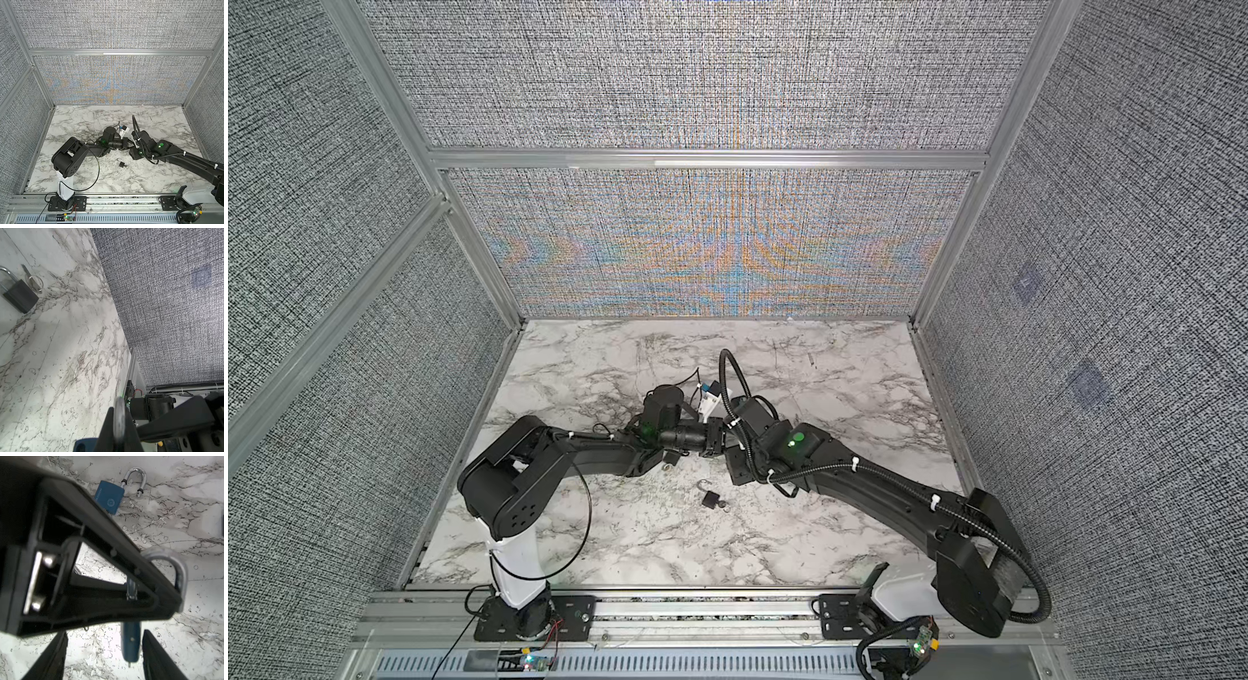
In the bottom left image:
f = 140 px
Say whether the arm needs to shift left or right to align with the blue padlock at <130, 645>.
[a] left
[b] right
[b]
